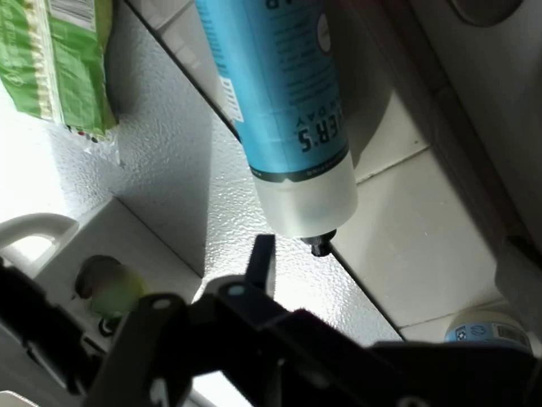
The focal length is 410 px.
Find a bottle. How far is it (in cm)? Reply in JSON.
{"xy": [269, 35], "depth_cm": 18.6}
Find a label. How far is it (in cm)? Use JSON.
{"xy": [497, 334], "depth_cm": 31.3}
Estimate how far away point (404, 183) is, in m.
0.286
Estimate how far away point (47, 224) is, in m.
0.321
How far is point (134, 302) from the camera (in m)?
0.317
